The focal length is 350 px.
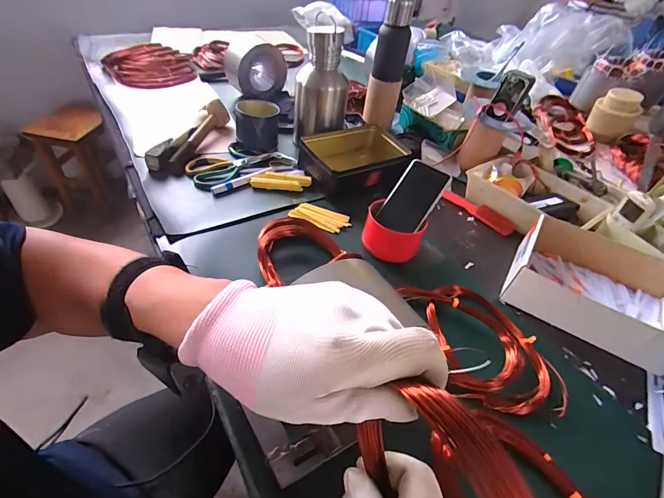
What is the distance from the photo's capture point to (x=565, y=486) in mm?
386

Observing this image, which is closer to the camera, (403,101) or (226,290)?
(226,290)

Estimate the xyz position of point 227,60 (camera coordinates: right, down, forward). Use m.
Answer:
(-0.328, -0.581, 1.125)

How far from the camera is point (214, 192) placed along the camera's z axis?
2.323 feet

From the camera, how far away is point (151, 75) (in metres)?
1.092

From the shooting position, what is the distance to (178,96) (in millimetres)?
1085

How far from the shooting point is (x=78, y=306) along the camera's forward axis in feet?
0.872

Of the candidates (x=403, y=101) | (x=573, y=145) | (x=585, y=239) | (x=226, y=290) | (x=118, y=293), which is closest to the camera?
(x=226, y=290)

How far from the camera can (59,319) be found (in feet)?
0.940

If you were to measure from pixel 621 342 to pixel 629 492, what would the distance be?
205 mm

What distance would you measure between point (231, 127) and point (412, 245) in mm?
602

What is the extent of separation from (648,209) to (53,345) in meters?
1.543

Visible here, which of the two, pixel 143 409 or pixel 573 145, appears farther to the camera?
pixel 573 145

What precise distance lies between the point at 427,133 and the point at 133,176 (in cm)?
70.5

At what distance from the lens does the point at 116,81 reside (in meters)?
1.049

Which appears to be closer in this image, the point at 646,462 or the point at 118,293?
the point at 118,293

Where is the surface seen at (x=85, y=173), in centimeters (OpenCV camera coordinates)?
(-113.3, -34.3, 159.4)

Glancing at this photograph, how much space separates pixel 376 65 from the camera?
889 mm

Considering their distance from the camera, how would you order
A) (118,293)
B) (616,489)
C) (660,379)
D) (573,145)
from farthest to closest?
(573,145) → (660,379) → (616,489) → (118,293)

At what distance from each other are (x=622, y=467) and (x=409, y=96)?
915mm

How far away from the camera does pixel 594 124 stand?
1.144 metres

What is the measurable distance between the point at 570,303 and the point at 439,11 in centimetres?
250.1

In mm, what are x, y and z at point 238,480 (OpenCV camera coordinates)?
(-266, 651, 941)
